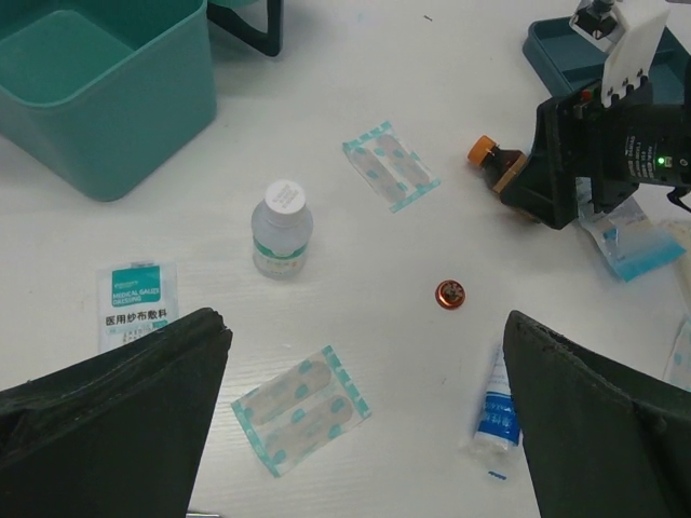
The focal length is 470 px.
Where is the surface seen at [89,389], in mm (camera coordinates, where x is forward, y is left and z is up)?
(86, 45, -23)

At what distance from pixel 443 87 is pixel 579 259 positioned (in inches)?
9.43

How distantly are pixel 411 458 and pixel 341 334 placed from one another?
0.365 feet

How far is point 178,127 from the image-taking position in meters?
0.42

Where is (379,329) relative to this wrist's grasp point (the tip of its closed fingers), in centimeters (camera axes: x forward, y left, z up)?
(24.5, -2.3, -4.2)

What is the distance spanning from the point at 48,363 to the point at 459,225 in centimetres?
35.7

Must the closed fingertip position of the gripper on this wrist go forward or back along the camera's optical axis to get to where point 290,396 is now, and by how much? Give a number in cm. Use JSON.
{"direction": "forward", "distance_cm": 21.4}

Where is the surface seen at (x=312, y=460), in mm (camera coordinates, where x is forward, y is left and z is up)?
(346, 24, -149)

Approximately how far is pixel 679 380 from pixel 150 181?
51.4cm

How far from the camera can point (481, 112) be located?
513 mm

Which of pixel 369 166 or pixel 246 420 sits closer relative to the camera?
pixel 246 420

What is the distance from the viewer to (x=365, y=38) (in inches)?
21.13

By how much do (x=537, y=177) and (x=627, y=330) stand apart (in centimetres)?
18.2

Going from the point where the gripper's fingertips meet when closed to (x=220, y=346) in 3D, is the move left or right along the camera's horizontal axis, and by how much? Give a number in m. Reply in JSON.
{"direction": "left", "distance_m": 0.043}

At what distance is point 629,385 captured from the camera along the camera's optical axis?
3.18 inches

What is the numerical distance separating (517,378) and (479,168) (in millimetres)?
380

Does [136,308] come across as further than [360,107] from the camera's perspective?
No

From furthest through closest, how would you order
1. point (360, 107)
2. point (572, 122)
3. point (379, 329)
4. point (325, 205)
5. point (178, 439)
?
1. point (360, 107)
2. point (325, 205)
3. point (379, 329)
4. point (572, 122)
5. point (178, 439)

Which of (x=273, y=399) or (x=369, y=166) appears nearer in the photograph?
(x=273, y=399)

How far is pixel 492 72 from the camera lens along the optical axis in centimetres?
54.3

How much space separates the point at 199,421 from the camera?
5.06 inches

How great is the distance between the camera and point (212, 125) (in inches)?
18.03

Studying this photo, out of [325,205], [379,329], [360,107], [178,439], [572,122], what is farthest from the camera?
[360,107]

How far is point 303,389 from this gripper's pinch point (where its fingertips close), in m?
0.24

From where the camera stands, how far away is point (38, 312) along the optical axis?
0.37 meters

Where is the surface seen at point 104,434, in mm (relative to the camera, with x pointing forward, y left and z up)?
(87, 43, -32)

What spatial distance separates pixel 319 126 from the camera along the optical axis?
1.557 ft
